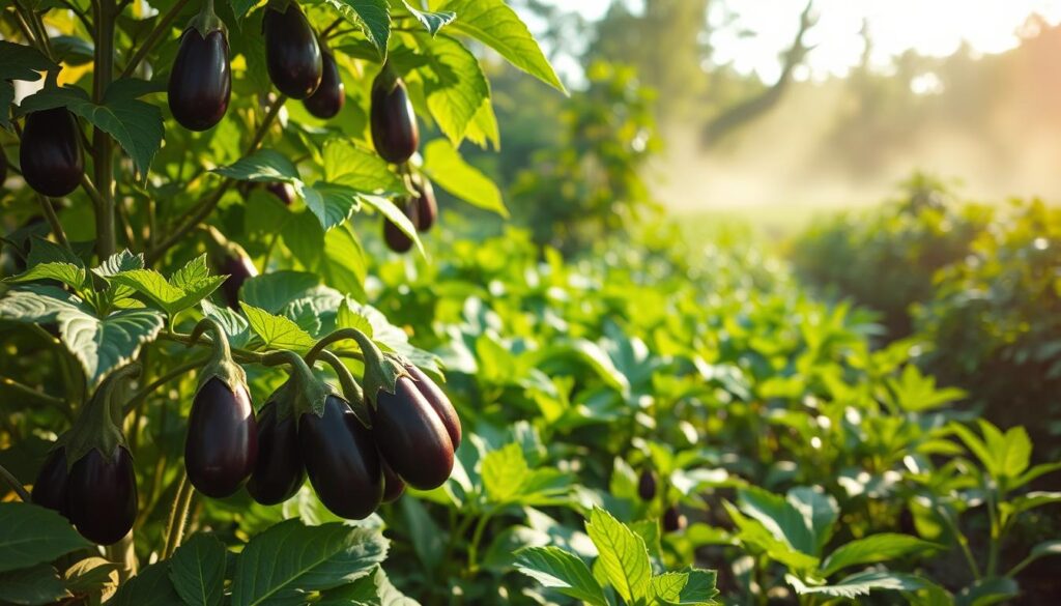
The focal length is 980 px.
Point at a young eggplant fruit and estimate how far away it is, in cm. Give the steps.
Location: (221, 423)
Edge pixels: (212, 320), (221, 496)
Span in pixels = sqrt((221 - 212)^2 + (496 - 320)^2) = 176 px
Actual span: about 14.7 cm
Distance = focal length * actual span / span in pixels = 980 * 14.7 / 176 = 81.9 cm
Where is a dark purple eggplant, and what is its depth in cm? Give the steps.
Location: (341, 461)
Edge pixels: (324, 401), (363, 518)
Span in pixels = sqrt((363 - 324)^2 + (518 - 401)^2) = 123 px
Actual span: about 10.7 cm
Distance = focal length * actual span / span in pixels = 980 * 10.7 / 123 = 85.3 cm
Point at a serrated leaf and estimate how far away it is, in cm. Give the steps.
Location: (107, 338)
Edge pixels: (66, 345), (165, 322)
Span in pixels = sqrt((165 - 66)^2 + (345 - 322)^2) = 102 px
Actual span: about 7.8 cm
Distance = focal length * actual span / span in pixels = 980 * 7.8 / 102 = 74.9 cm
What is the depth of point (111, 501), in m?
0.857
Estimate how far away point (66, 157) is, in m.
0.954
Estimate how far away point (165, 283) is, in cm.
81.7
